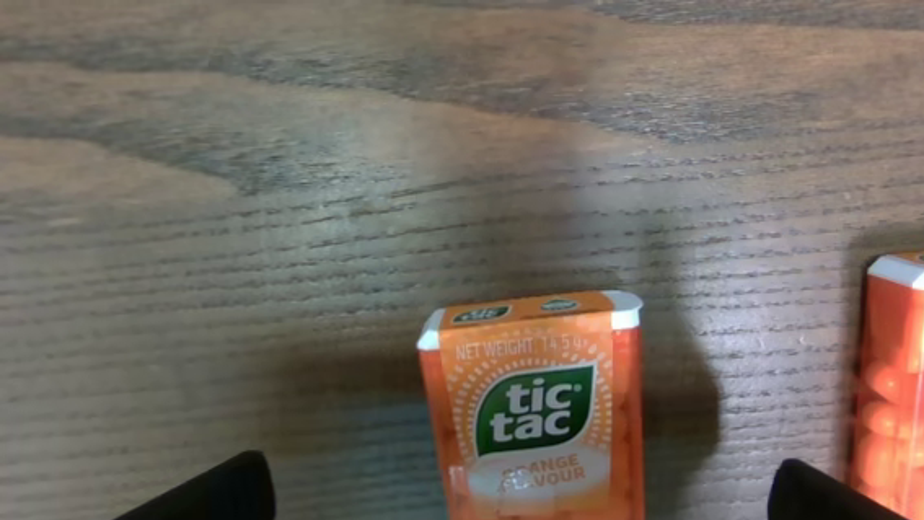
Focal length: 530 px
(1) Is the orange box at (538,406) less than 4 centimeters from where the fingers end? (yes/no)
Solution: yes
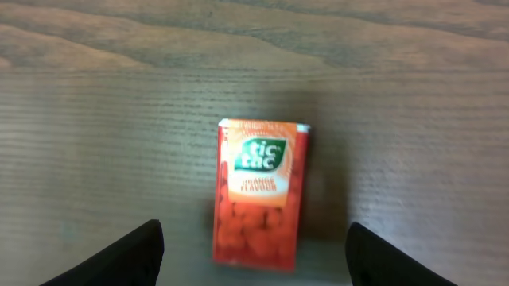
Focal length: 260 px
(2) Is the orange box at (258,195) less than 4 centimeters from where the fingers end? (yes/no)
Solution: yes
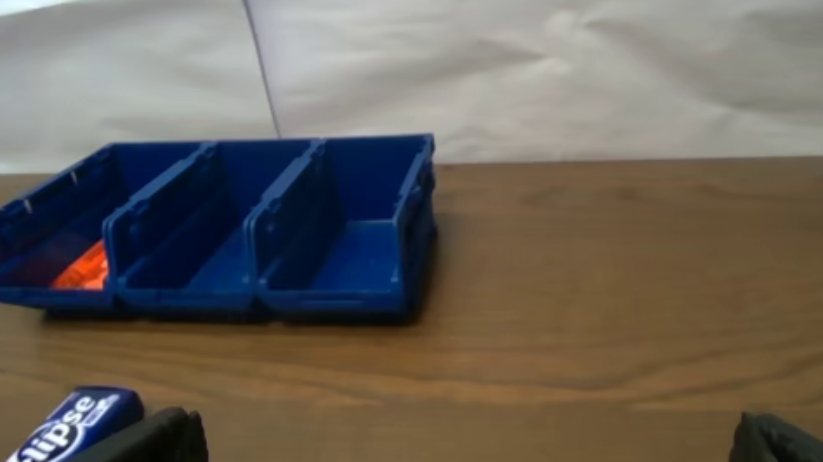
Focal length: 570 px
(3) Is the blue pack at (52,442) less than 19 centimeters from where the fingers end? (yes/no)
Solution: no
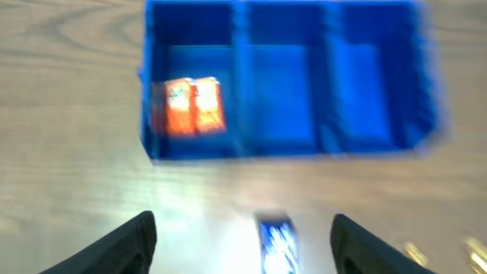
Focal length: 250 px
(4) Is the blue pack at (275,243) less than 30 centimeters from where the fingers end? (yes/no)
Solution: yes
